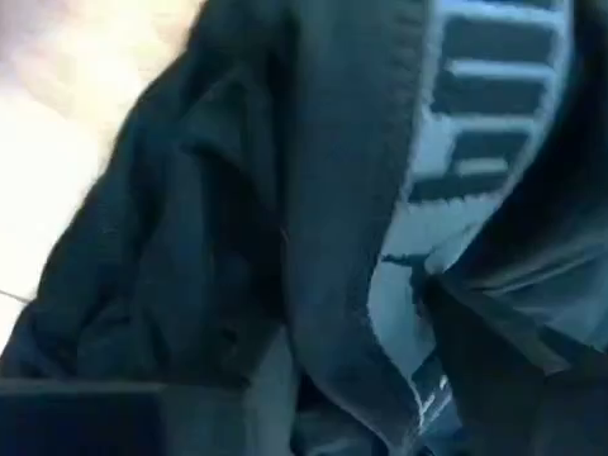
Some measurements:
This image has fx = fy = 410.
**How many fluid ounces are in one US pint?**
16 US fluid ounces

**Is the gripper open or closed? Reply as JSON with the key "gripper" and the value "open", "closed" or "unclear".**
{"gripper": "unclear"}

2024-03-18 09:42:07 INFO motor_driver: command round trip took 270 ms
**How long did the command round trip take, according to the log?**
270 ms

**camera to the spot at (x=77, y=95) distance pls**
86 millimeters

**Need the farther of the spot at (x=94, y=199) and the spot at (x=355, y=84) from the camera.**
the spot at (x=94, y=199)

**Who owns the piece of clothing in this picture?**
The photo can't tell me who owns it.

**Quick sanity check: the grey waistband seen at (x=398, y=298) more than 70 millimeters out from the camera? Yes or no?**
yes

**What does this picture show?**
It is a blurry close-up of dark, crumpled fabric with a light grey band carrying large block lettering, against a bright, pale background at the upper left.

